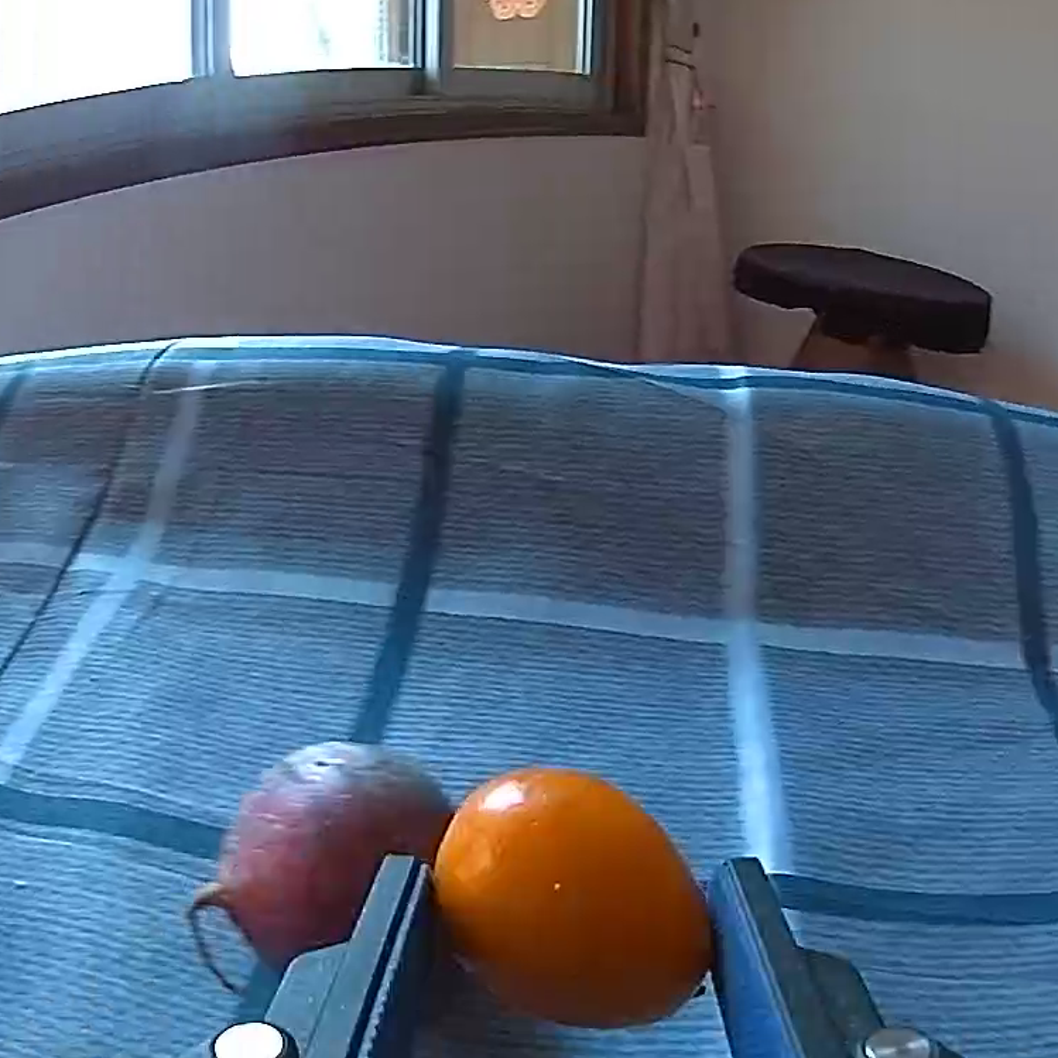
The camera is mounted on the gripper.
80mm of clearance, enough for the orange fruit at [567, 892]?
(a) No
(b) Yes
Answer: (b) Yes
